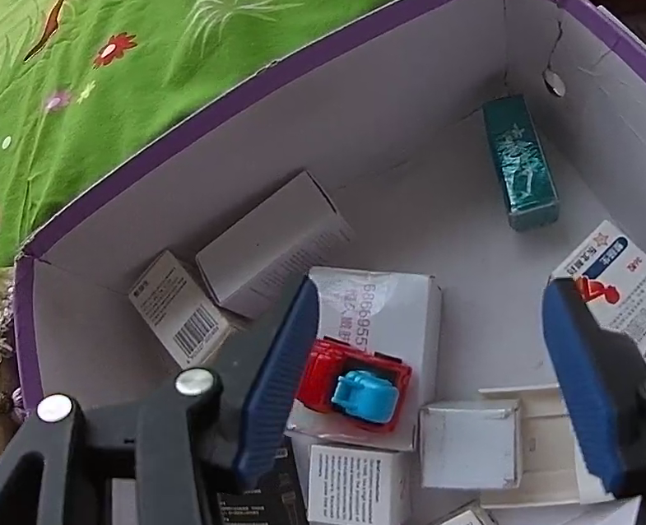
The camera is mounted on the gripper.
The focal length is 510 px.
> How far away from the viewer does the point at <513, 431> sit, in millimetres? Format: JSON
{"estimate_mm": 209}
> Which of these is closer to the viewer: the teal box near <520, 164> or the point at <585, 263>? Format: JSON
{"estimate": "point at <585, 263>"}
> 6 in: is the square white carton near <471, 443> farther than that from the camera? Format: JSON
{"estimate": true}
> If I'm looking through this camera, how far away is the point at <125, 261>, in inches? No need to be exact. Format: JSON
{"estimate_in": 11}
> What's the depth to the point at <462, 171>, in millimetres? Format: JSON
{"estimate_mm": 289}
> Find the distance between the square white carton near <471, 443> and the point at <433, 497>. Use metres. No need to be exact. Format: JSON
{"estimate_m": 0.05}
